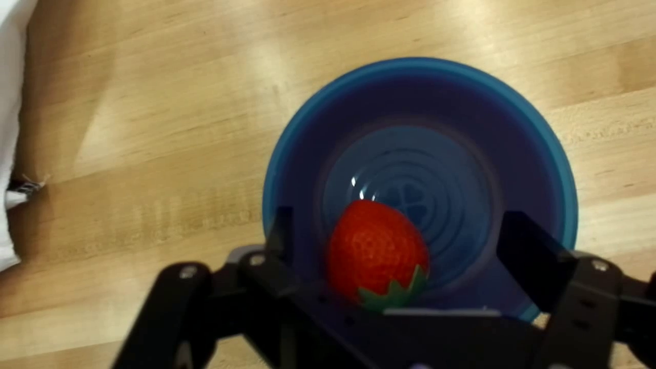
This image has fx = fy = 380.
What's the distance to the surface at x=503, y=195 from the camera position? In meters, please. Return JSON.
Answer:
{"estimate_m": 0.155}
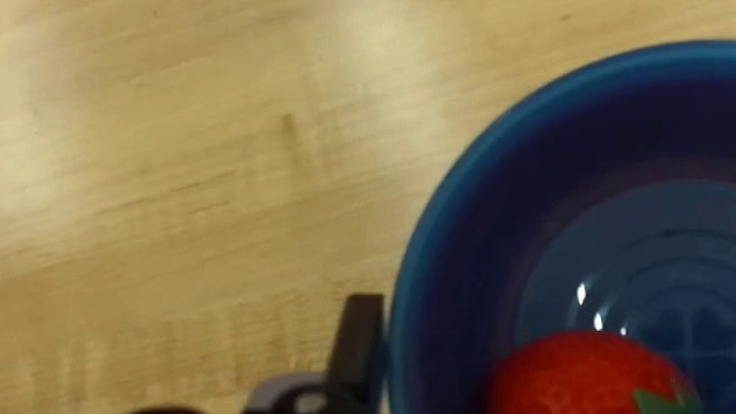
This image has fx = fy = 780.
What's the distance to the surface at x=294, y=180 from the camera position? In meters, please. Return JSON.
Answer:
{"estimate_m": 0.236}
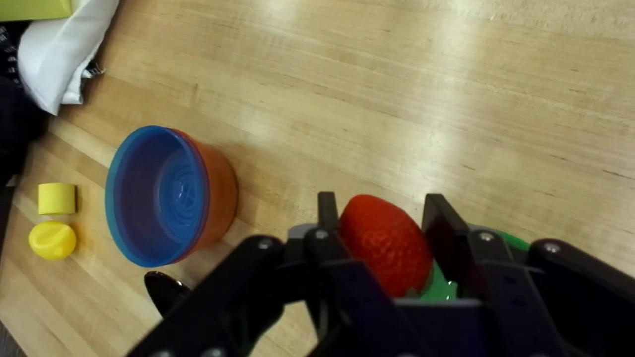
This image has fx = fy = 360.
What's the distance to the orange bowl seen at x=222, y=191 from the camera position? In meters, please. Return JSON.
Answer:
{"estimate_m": 0.309}
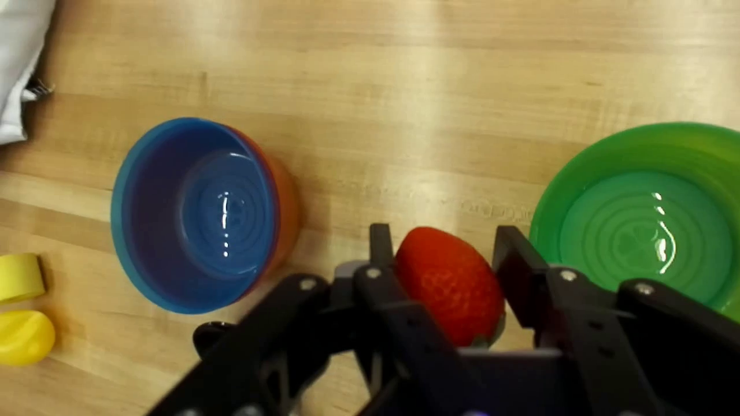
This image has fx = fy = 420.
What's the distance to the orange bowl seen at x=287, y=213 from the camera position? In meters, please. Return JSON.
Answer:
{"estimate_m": 0.265}
